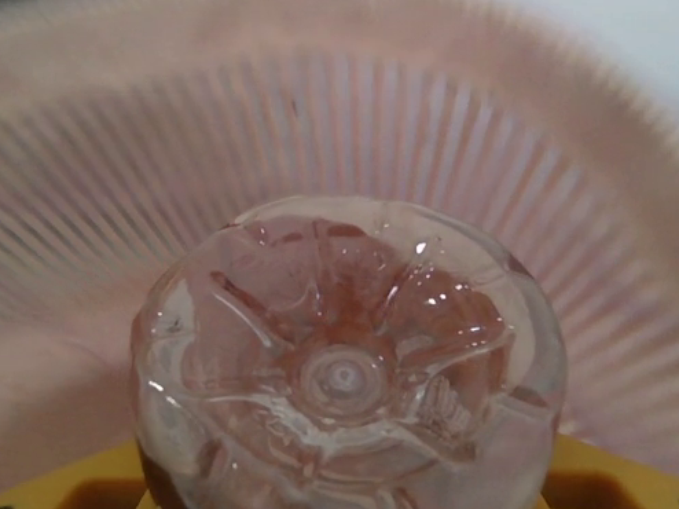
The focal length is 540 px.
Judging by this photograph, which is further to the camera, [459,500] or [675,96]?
[675,96]

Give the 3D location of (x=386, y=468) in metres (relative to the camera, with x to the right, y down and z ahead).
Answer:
(0.005, 0.025, 0.062)

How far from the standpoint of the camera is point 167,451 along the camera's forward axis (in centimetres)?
6.4

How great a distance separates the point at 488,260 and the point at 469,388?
0.023 metres

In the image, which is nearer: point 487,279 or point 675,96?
point 487,279

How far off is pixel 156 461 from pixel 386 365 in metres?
0.032

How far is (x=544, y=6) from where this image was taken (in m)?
0.334

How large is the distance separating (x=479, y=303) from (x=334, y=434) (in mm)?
30

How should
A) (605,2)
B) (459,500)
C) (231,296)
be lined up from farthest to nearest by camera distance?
1. (605,2)
2. (231,296)
3. (459,500)

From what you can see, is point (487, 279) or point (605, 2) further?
point (605, 2)

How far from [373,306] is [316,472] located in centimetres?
2.8

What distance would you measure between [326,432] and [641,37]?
0.405m

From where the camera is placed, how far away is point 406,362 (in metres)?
0.076

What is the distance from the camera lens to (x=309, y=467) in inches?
2.41

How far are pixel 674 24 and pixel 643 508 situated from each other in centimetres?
39.8

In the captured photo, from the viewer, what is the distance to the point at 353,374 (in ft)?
0.239

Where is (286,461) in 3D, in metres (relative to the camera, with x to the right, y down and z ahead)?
(-0.006, 0.024, 0.062)

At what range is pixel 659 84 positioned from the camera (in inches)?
16.22

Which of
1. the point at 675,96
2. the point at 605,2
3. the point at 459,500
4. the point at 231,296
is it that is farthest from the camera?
the point at 675,96

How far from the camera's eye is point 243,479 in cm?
6.1

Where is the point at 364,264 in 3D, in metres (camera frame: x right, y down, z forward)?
(0.004, 0.002, 0.084)

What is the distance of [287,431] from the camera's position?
0.065 m

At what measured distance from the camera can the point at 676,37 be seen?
36.9cm
